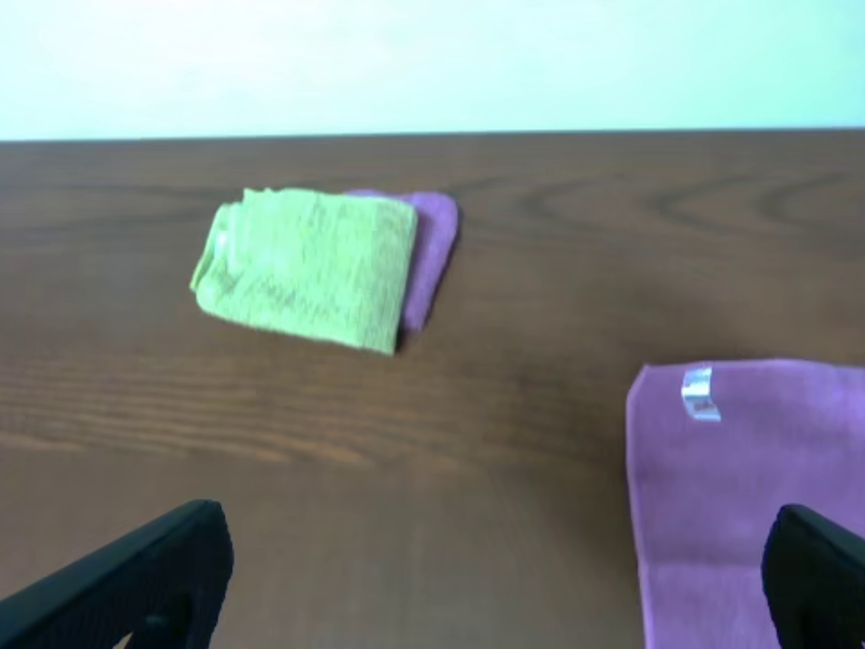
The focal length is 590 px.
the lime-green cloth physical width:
10.7 cm
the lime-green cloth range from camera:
42.4 cm
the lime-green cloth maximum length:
15.6 cm
